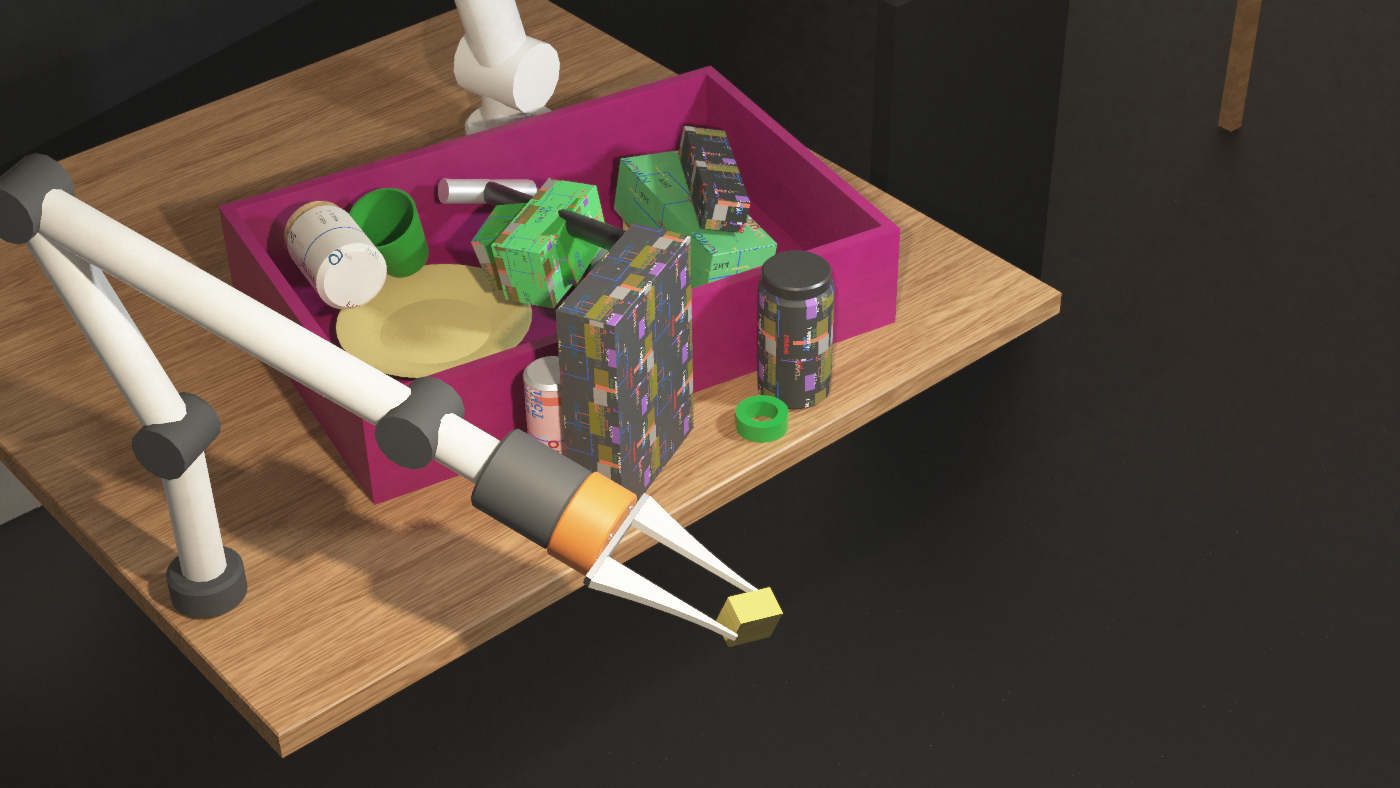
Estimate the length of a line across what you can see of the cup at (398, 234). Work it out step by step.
Physical size ≈ 9.8 cm
Endpoints: (371, 192), (420, 268)
Apparent size = √((420 − 371)² + (268 − 192)²) = 90 px
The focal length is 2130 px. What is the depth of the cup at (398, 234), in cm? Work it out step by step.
Depth = focal length × physical size / apparent size = 2130 × 9.8 / 90 = 231.9 cm
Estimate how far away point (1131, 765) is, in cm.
299.6
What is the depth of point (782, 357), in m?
2.12
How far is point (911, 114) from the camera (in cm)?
339.2
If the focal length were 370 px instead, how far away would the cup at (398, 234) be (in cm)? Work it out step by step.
Depth = focal length × physical size / apparent size = 370 × 9.8 / 90 = 40.3 cm
